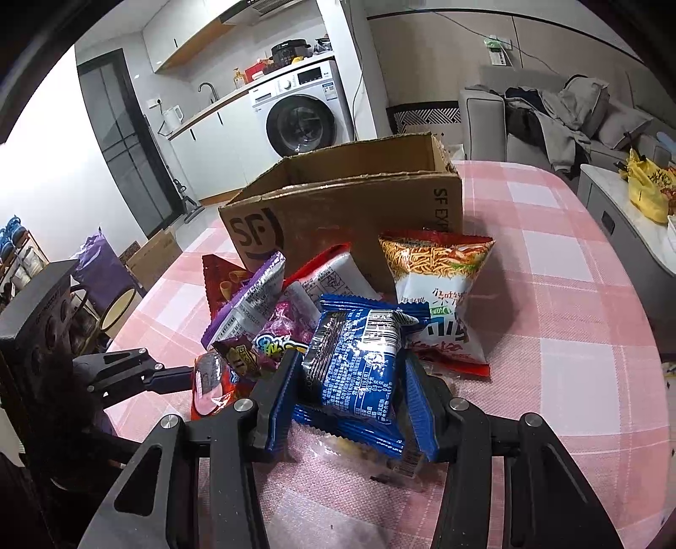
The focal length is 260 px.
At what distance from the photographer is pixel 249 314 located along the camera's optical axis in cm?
15.5

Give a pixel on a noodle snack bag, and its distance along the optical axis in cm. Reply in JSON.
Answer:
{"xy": [439, 295], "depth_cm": 15.8}

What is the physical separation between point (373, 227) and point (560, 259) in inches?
8.82

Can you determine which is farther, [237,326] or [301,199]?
[301,199]

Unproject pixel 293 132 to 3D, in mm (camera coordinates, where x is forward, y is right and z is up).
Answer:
(1964, -509, 1435)

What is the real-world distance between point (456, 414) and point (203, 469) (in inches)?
8.48

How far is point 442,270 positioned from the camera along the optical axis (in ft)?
0.531

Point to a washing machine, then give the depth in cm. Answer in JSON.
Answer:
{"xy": [303, 113], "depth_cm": 179.0}

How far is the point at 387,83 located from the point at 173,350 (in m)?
2.977

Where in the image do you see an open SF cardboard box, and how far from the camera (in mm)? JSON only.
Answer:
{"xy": [346, 202], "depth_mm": 181}

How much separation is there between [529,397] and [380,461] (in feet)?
0.374

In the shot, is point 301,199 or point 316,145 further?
point 316,145

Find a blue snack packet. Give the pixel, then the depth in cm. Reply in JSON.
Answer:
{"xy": [355, 367], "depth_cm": 10.7}

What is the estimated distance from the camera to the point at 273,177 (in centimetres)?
30.3

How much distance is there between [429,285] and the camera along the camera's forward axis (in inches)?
6.37

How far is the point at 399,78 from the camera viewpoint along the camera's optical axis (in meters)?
1.989

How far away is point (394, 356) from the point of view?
108 mm

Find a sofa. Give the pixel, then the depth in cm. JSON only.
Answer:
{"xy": [484, 128], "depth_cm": 110.3}

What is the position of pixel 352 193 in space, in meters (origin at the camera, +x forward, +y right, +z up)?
(0.175, 0.002, 0.071)

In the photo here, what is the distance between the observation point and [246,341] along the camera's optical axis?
147 mm

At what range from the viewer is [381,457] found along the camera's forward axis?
0.465 feet

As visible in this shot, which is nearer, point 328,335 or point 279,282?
point 328,335
